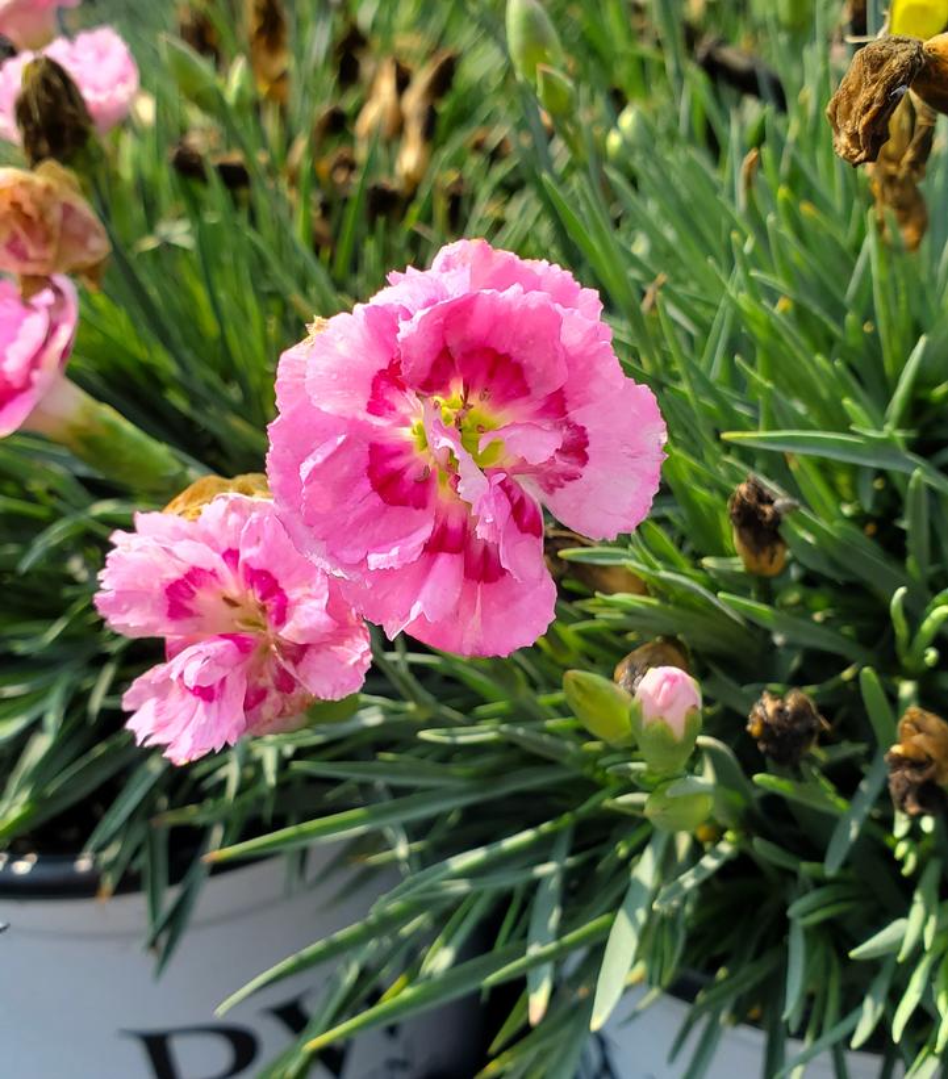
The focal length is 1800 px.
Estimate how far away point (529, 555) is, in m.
0.16
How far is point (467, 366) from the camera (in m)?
0.16
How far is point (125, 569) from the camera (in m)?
0.17
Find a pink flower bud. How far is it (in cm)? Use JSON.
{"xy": [667, 718], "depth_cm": 18.4}
